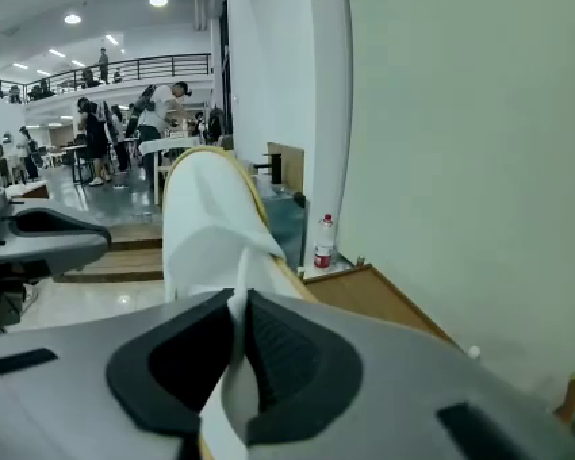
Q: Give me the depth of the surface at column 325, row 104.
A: Its depth is about 79.5 cm.
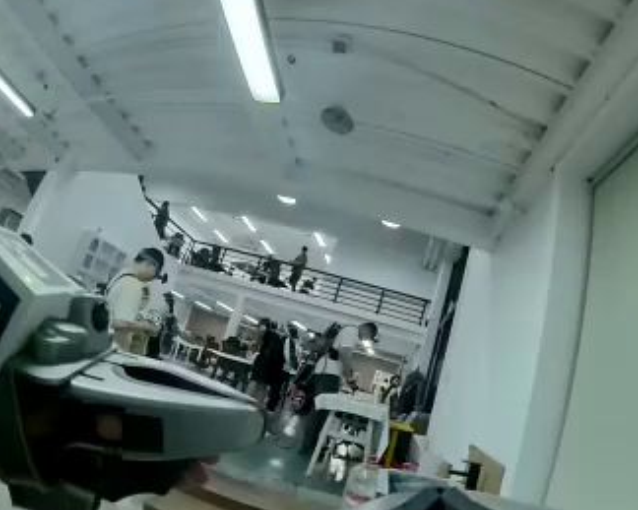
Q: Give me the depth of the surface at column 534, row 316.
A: Its depth is about 113.7 cm.
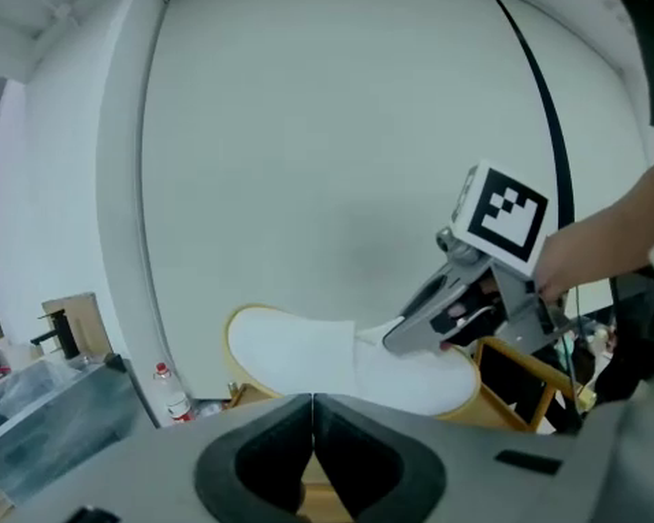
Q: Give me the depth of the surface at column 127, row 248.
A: Its depth is about 52.0 cm.
